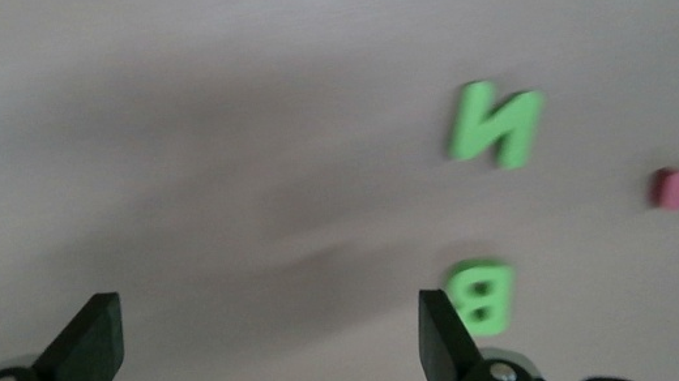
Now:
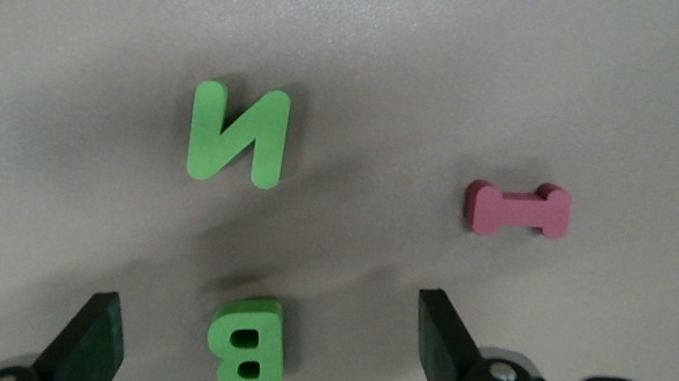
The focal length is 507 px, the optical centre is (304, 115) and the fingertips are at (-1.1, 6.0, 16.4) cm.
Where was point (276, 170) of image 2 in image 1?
[523, 153]
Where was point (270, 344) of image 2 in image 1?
[504, 292]
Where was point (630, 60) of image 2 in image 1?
out of view
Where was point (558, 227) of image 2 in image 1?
out of view
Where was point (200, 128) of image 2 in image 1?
[466, 118]
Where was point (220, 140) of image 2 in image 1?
[481, 128]
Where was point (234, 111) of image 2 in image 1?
[493, 106]
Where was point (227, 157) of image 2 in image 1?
[486, 142]
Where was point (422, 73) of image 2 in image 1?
[638, 82]
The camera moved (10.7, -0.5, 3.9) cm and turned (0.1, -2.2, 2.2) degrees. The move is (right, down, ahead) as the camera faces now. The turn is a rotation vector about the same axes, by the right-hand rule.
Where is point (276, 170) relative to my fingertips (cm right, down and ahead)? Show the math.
Same point in image 1: (523, 153)
Lens distortion: small
Corrected for the turn = (523, 153) rotated by (-0.1, 2.2, -2.2) degrees = (548, 146)
Shift in x = 548 - 276 = 272 px
Pixels from centre = 548 - 304 = 244 px
Depth = (focal length * move right - pixels from centre * move ahead) / shift = (507 * 10.7 - 244 * 3.9) / 272 = (5424.9 - 951.6) / 272 = 4473.3 / 272 = 16.4 cm
Right of the camera = (x - centre x) * depth / focal length = (276 - 304) * 16.4 / 507 = -0.9 cm
Down from the camera = (y - centre y) * depth / focal length = (170 - 115) * 16.4 / 507 = 1.8 cm
Offset = (right, down, depth) - fingertips = (-0.9, 1.8, 16.4) - (-1.1, 6.0, 16.4) = (0.2, -4.2, 0.0) cm
Between the fingers? no
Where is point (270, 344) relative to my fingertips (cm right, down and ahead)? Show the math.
Same point in image 1: (504, 292)
Lens distortion: small
Corrected for the turn = (504, 292) rotated by (-0.1, 2.2, -2.2) degrees = (534, 288)
Shift in x = 534 - 270 = 264 px
Pixels from centre = 534 - 304 = 230 px
Depth = (focal length * move right - pixels from centre * move ahead) / shift = (507 * 10.7 - 230 * 3.9) / 264 = (5424.9 - 897) / 264 = 4527.9 / 264 = 17.2 cm
Right of the camera = (x - centre x) * depth / focal length = (270 - 304) * 17.2 / 507 = -1.2 cm
Down from the camera = (y - centre y) * depth / focal length = (344 - 115) * 17.2 / 507 = 7.8 cm
Offset = (right, down, depth) - fingertips = (-1.2, 7.8, 17.2) - (-1.1, 6.0, 16.4) = (-0.1, 1.8, 0.8) cm
Between the fingers? no
